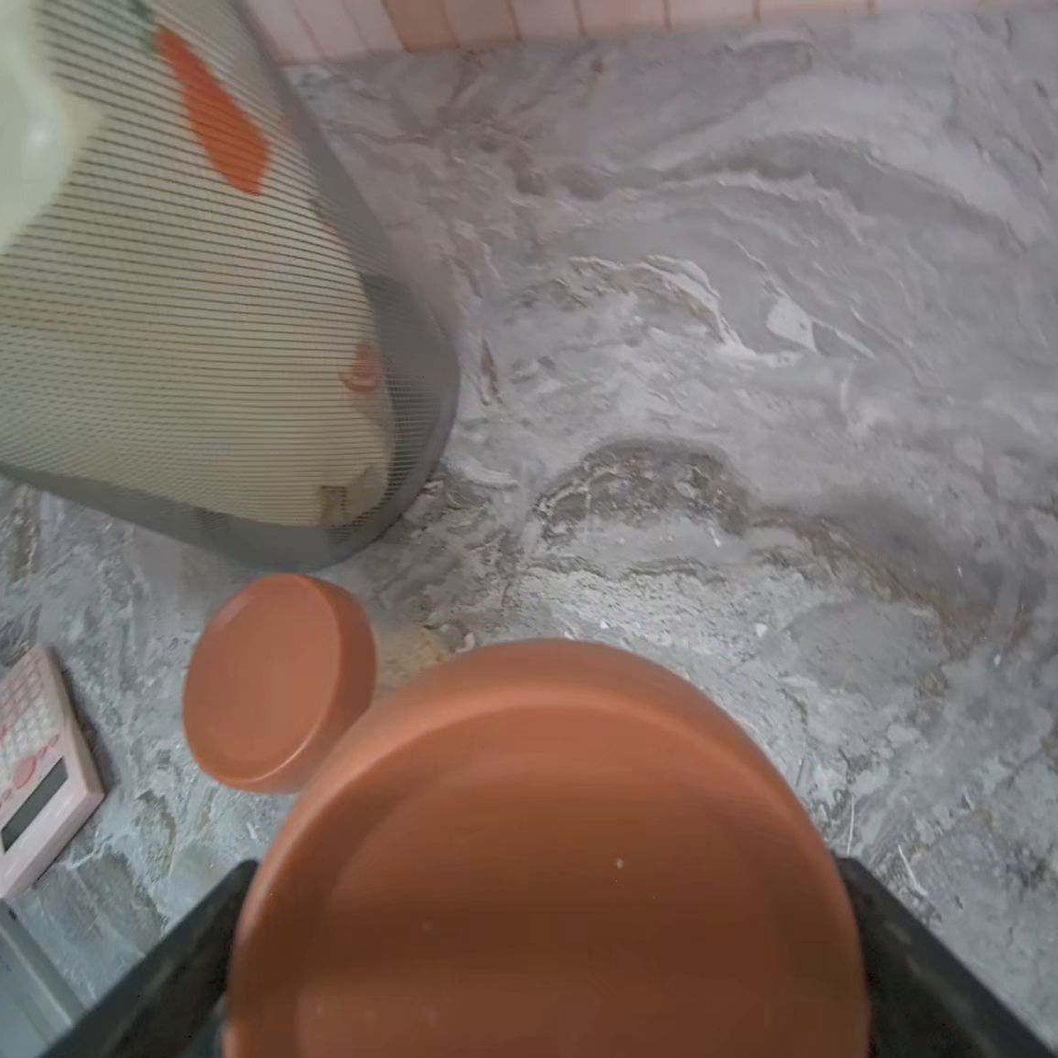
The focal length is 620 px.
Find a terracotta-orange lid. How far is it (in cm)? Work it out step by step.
Pixel: (545, 917)
Endpoints: (258, 872), (838, 872)
Size in the image = 838 - 258 = 580 px
Physical size ~ 7.3 cm
Distance from the camera = focal length * physical size / size in the image = 620 * 7.3 / 580 = 7.8 cm
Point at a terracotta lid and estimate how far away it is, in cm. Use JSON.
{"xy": [276, 678], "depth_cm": 24.9}
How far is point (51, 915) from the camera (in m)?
0.39
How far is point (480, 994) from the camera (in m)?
0.08
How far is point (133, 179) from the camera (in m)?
0.22
